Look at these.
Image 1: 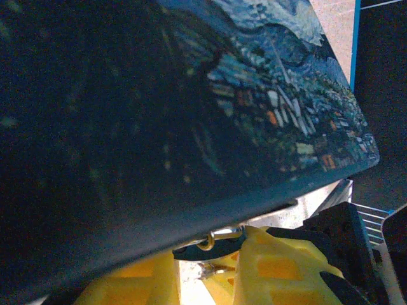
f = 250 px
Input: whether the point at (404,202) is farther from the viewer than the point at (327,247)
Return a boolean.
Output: true
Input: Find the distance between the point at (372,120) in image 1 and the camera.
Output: 523 mm
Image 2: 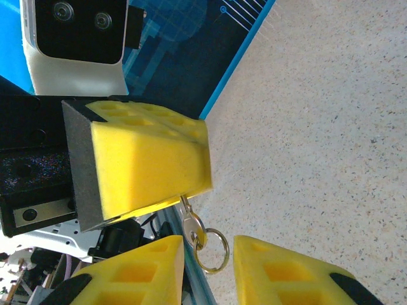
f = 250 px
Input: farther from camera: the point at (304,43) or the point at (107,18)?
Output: the point at (304,43)
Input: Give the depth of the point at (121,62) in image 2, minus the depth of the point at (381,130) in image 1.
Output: -372 mm
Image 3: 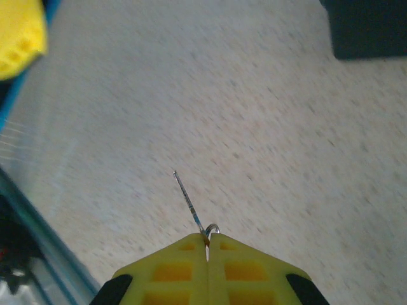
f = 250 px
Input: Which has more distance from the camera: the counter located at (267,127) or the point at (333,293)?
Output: the counter located at (267,127)
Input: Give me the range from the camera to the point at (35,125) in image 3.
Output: 464 mm
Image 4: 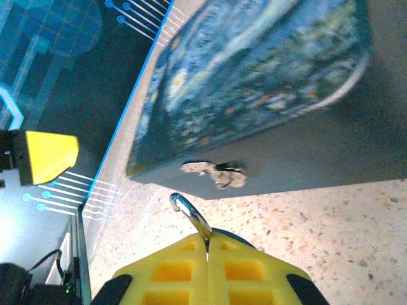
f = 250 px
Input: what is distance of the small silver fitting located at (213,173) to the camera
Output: 143 mm
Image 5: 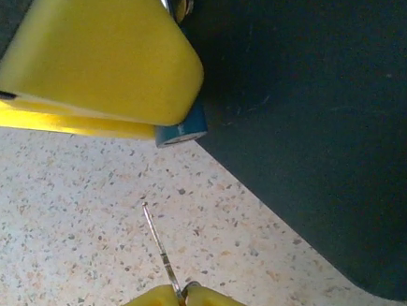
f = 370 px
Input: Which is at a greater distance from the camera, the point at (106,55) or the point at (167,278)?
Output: the point at (167,278)
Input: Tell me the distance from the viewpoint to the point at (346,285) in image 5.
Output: 135 mm
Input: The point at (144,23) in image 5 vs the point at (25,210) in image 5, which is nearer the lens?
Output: the point at (144,23) in image 5
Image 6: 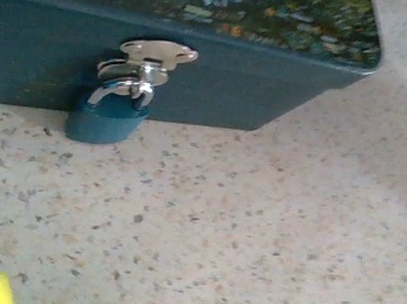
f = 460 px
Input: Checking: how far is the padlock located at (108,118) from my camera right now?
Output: 158 mm
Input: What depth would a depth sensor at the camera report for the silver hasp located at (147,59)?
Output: 135 mm
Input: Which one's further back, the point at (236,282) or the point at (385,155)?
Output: the point at (385,155)
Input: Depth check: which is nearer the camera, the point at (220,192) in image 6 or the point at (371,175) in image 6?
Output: the point at (220,192) in image 6
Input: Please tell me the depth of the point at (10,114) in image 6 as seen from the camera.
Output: 170 mm
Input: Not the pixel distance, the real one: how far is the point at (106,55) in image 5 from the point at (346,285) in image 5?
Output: 119 mm
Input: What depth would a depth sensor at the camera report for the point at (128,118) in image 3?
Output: 320 mm
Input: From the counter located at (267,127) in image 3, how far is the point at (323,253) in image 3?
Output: 106 mm
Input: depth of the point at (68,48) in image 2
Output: 128 mm
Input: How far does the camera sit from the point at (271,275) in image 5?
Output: 148 mm
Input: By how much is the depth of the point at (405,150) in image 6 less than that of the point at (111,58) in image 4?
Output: 390 mm
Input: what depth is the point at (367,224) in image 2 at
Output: 230 mm
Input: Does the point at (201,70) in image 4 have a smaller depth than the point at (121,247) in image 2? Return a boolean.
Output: true
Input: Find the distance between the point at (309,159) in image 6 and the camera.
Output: 235 mm
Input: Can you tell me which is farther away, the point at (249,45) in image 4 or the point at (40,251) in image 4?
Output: the point at (40,251) in image 4
